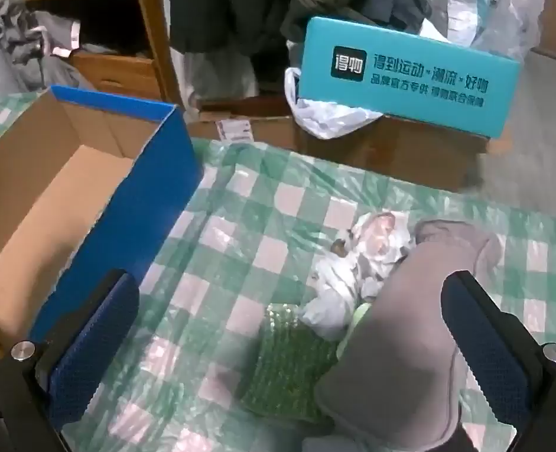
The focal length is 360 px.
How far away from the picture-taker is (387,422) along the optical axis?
22.8 centimetres

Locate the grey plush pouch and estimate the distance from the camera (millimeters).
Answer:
[418, 321], 258 millimeters

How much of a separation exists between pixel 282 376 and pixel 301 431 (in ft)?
0.176

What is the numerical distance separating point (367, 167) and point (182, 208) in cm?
41.2

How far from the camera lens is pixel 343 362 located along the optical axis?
26.9 centimetres

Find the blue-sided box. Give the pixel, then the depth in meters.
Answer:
(69, 197), 0.426 meters

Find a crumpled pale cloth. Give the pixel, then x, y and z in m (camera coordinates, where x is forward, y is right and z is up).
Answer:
[365,262], at (0.328, 0.080, -0.035)

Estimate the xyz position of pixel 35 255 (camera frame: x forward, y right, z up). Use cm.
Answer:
(38.0, -29.9, -4.8)

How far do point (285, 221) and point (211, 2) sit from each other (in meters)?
0.440

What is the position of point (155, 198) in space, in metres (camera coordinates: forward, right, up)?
(0.338, -0.118, 0.024)

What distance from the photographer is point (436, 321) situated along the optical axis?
0.255 m

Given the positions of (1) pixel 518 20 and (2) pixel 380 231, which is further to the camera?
(1) pixel 518 20

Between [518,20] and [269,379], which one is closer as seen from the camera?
[269,379]

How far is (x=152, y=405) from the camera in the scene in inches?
11.16

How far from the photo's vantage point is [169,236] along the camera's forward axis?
0.384 metres

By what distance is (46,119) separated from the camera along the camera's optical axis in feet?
1.312

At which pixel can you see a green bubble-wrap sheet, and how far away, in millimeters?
(288, 369), 305 millimeters

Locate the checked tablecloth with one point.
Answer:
(246, 215)

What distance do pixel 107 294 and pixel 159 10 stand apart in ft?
2.891

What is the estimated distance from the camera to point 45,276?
0.366 meters

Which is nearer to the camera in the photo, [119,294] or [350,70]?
[119,294]

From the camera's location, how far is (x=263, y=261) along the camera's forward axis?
0.366 meters
